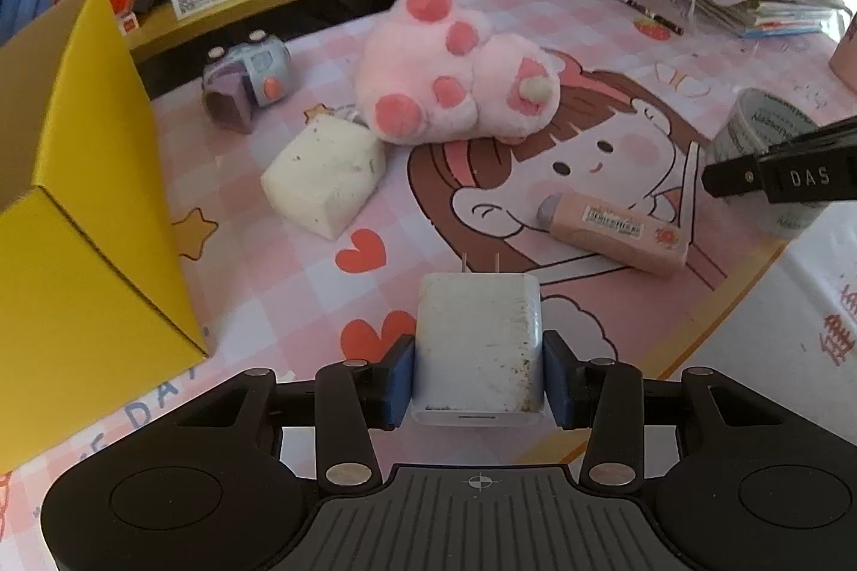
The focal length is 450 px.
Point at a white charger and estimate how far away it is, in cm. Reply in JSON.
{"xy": [479, 374], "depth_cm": 13.1}
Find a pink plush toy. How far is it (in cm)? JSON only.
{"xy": [436, 78], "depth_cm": 20.4}
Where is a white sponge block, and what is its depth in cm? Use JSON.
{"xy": [322, 179], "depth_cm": 20.0}
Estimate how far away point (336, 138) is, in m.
0.210
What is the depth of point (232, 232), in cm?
20.8
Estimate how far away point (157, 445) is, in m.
0.056
